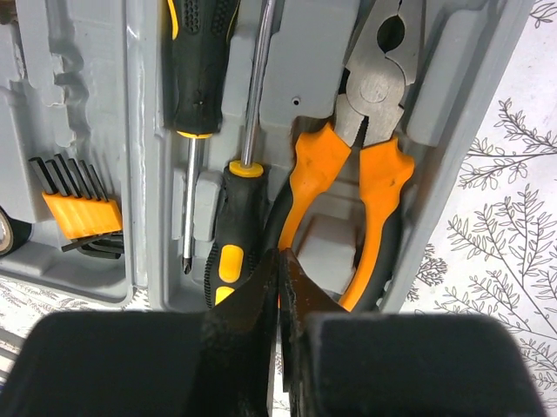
Measured at the fingertips, my distance to the orange-handled pliers is 84mm.
With respect to the fingers, the tool case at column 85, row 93 is located on the left.
Relative to my fingers, the black-and-yellow screwdriver at column 202, row 22 is on my left.
